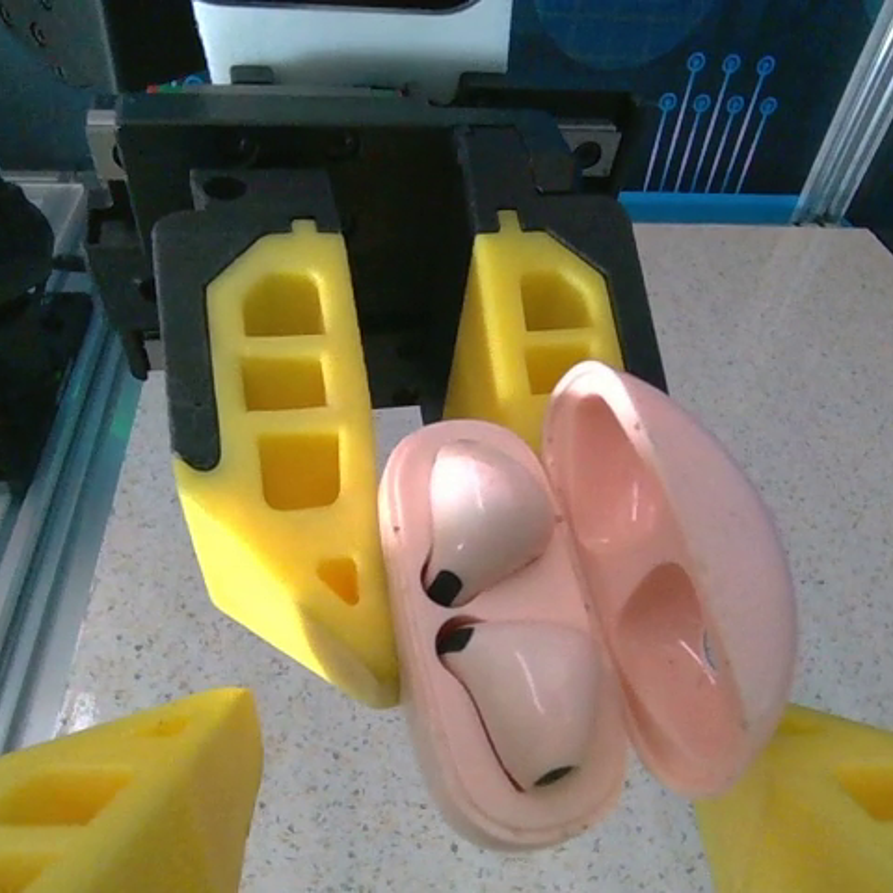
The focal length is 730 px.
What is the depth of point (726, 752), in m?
0.069
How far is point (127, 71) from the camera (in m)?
0.187
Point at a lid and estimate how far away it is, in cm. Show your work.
Location: (670, 525)
Edges: (623, 375), (745, 768)
Size in pixels = √((745 - 623)² + (768 - 375)²) = 412 px
Actual size ≈ 4.1 cm
Depth = focal length × actual size / size in pixels = 730 × 4.1 / 412 = 7.3 cm
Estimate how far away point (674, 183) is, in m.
0.812
